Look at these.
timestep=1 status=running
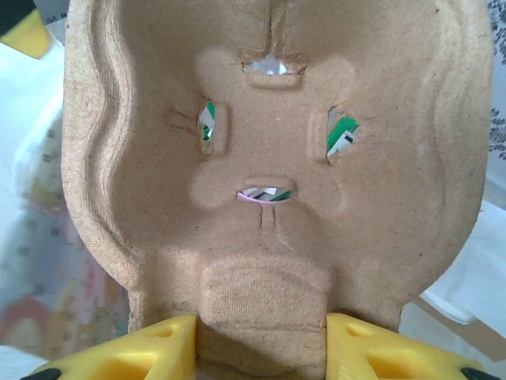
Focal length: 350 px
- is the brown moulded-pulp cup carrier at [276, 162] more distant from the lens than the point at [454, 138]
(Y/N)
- Y
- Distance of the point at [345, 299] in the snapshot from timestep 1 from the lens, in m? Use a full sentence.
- The camera is separated from the point at [345, 299] in the snapshot from timestep 1 by 0.090 meters.
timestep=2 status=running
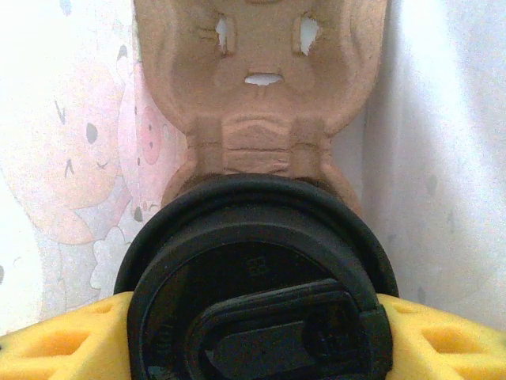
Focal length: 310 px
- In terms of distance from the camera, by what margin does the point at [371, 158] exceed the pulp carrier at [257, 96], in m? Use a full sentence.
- Compared with the pulp carrier at [257, 96], the point at [371, 158] is farther from the lens by 0.027 meters.
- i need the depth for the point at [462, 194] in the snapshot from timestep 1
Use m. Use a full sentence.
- The camera is separated from the point at [462, 194] in the snapshot from timestep 1 by 0.081 meters.
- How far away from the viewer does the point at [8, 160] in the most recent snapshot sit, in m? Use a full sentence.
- The estimated depth of the point at [8, 160] in the most recent snapshot from the camera is 0.078 meters.
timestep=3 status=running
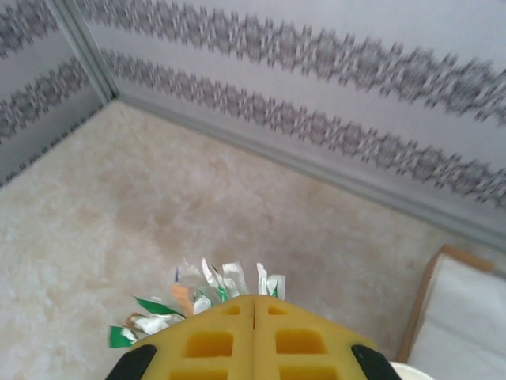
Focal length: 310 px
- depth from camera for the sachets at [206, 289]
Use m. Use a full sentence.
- The z-distance from the camera to the sachets at [206, 289] is 0.220 meters.
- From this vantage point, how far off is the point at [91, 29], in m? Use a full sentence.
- From where the picture was taken, the point at [91, 29] is about 0.679 meters away.
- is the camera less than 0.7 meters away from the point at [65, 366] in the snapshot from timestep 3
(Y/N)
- Y
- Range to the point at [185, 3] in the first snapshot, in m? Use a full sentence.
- The depth of the point at [185, 3] in the first snapshot is 0.091 meters.
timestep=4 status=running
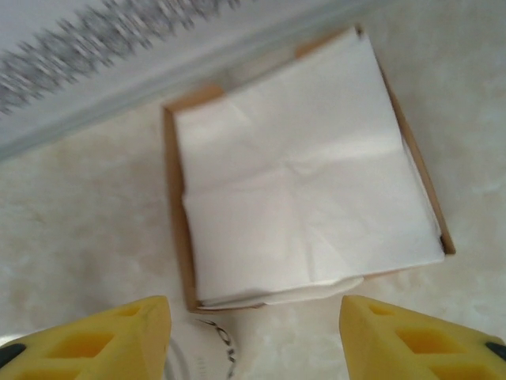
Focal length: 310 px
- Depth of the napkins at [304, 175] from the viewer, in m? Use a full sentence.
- In this image, the depth of the napkins at [304, 175] is roughly 0.266 meters.
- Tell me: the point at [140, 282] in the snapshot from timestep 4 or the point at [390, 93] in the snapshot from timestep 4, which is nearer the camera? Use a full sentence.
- For the point at [140, 282] in the snapshot from timestep 4 versus the point at [390, 93] in the snapshot from timestep 4, closer to the camera is the point at [390, 93] in the snapshot from timestep 4.
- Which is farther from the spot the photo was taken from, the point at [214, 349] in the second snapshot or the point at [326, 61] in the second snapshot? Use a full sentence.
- Comparing the point at [326, 61] in the second snapshot and the point at [214, 349] in the second snapshot, the more distant object is the point at [326, 61] in the second snapshot.
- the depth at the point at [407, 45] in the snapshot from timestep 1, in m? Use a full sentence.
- The scene depth at the point at [407, 45] in the snapshot from timestep 1 is 0.088 meters.
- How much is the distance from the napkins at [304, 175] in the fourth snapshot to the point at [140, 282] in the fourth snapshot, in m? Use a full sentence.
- In the real scene, the napkins at [304, 175] in the fourth snapshot and the point at [140, 282] in the fourth snapshot are separated by 0.217 meters, point to point.
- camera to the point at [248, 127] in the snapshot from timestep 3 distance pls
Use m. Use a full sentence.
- The range from the camera to the point at [248, 127] in the snapshot from timestep 3 is 0.630 meters.
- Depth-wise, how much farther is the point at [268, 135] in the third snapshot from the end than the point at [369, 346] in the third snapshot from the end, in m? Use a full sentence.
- The depth gap between the point at [369, 346] in the third snapshot from the end and the farther point at [268, 135] in the third snapshot from the end is 0.066 meters.
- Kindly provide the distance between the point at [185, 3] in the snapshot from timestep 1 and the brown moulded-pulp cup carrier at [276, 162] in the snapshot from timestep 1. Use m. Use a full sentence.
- In the real scene, the point at [185, 3] in the snapshot from timestep 1 and the brown moulded-pulp cup carrier at [276, 162] in the snapshot from timestep 1 are separated by 0.052 meters, point to point.
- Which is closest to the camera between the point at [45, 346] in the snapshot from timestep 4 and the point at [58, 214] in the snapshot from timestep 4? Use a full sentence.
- Between the point at [45, 346] in the snapshot from timestep 4 and the point at [58, 214] in the snapshot from timestep 4, the one closer to the camera is the point at [45, 346] in the snapshot from timestep 4.
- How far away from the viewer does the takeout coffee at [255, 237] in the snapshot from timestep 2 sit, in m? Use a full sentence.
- The takeout coffee at [255, 237] in the snapshot from timestep 2 appears at a camera distance of 0.074 meters.
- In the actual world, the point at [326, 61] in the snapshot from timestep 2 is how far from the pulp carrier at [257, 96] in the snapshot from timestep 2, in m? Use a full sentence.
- The 3D distance between the point at [326, 61] in the snapshot from timestep 2 and the pulp carrier at [257, 96] in the snapshot from timestep 2 comes to 0.037 meters.
